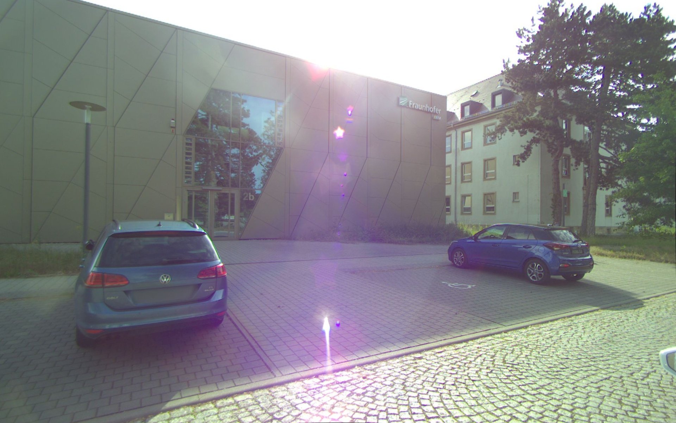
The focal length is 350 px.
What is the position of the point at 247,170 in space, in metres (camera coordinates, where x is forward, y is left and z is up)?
(44.64, 12.01, 5.38)

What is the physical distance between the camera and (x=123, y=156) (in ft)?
50.7

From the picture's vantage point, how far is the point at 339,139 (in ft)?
69.0

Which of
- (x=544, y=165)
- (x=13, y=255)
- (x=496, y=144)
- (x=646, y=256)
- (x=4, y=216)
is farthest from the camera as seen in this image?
(x=496, y=144)

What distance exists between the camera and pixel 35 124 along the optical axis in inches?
550

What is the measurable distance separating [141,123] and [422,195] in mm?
17320

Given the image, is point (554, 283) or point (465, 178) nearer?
point (554, 283)

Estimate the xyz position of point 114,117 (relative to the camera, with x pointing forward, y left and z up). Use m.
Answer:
(15.26, 9.94, 4.09)

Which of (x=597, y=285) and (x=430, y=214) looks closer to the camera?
(x=597, y=285)

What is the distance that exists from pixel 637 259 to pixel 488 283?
9.76 m

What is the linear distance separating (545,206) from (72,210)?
34862 mm

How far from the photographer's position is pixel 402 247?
15284 millimetres

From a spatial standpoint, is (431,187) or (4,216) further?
(431,187)

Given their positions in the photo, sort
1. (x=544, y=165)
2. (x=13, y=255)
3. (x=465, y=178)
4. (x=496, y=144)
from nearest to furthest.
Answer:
(x=13, y=255) < (x=544, y=165) < (x=496, y=144) < (x=465, y=178)

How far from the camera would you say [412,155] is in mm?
23881

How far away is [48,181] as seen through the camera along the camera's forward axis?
46.6 feet

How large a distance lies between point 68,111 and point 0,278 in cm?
983

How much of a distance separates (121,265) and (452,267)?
30.0 feet

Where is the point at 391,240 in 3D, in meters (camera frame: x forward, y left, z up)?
(18.32, -2.68, -1.35)

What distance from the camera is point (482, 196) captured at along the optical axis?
36.5 metres

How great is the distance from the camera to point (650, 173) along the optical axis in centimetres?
1708

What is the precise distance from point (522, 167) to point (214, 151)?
31.0m

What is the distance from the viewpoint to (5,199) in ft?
44.3
